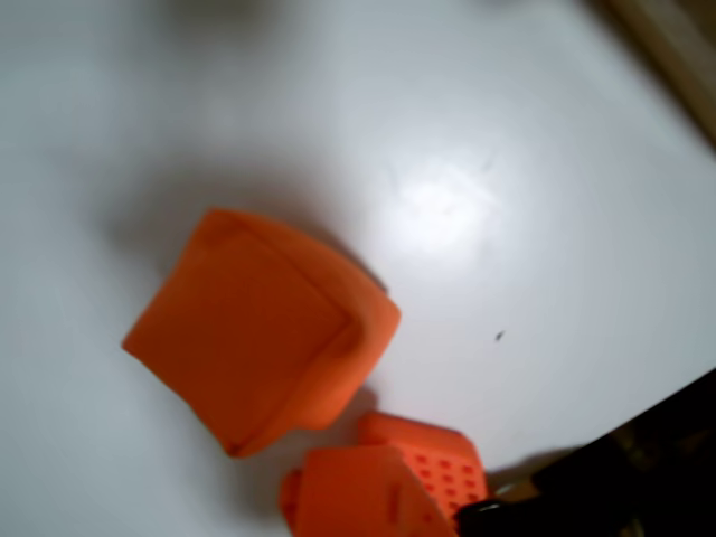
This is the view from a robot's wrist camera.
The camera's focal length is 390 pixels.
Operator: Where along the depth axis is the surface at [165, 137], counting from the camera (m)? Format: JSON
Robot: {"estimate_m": 0.140}
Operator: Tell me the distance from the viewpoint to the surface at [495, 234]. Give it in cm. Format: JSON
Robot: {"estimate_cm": 15.7}
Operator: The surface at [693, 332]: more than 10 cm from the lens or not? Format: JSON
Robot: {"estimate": true}
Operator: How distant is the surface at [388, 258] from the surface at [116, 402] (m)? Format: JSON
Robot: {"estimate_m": 0.159}
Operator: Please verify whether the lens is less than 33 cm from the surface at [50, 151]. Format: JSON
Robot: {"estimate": true}
